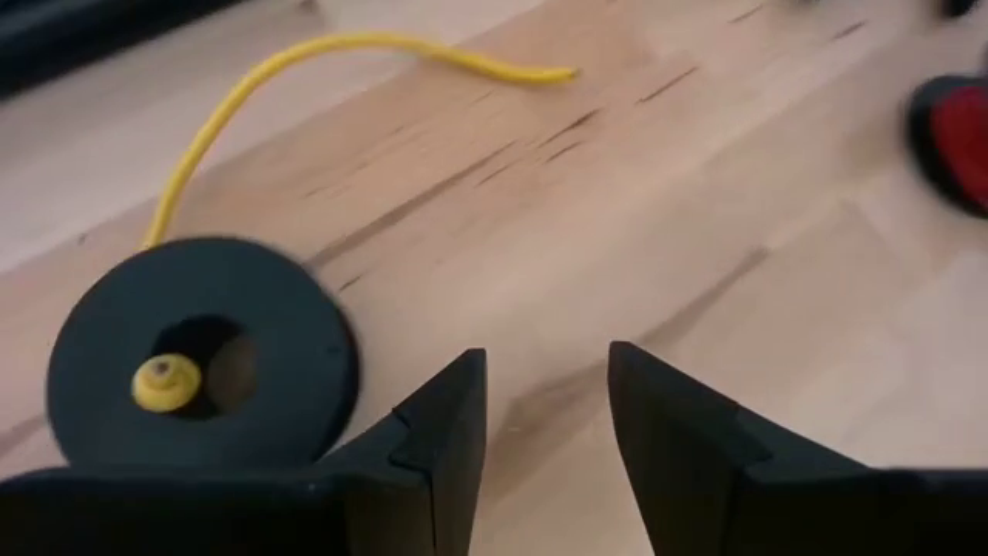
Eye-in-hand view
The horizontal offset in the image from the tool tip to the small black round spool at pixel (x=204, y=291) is 8 centimeters to the left.
